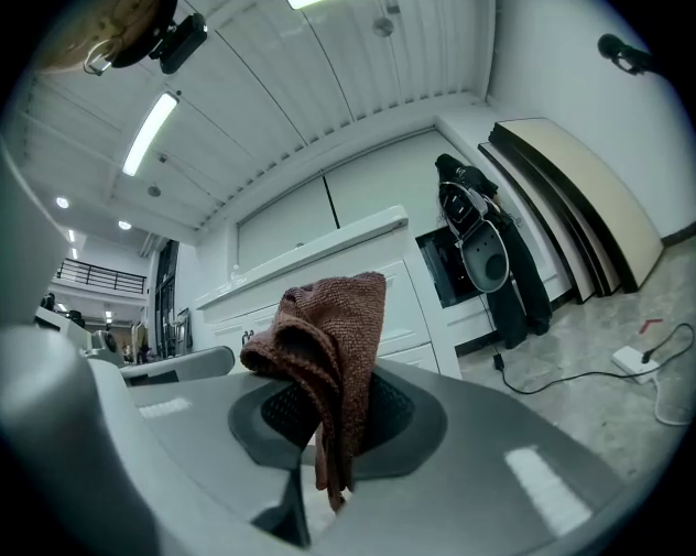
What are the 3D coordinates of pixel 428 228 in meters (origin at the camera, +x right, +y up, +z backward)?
(0.832, 0.506, -1.565)

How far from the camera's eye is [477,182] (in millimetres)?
932

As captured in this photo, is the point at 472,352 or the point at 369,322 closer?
the point at 369,322

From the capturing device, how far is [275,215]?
2347 mm

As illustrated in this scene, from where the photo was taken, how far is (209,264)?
7.949 ft

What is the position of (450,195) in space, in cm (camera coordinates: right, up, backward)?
(77.2, 61.4, -104.6)

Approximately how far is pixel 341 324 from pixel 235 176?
3.159 metres

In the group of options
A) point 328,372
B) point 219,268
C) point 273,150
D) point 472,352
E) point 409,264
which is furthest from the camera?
point 219,268

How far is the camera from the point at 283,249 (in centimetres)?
214.3

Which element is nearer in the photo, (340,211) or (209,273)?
(340,211)

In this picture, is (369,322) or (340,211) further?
(340,211)

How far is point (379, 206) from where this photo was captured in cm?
179.9

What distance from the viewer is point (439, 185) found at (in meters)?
1.133

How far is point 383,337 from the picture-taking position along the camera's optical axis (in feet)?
1.377

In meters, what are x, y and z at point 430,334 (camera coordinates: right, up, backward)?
(0.206, -0.142, -0.382)

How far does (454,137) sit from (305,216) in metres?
2.205

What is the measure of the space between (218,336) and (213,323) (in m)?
0.078

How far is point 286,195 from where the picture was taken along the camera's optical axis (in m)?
2.362

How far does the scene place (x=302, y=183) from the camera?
7.568 ft

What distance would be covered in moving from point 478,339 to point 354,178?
224.6 cm

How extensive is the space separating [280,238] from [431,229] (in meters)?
1.927

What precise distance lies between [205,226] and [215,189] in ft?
3.237

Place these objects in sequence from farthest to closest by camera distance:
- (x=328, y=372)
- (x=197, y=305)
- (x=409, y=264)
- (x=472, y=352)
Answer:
(x=472, y=352), (x=197, y=305), (x=409, y=264), (x=328, y=372)
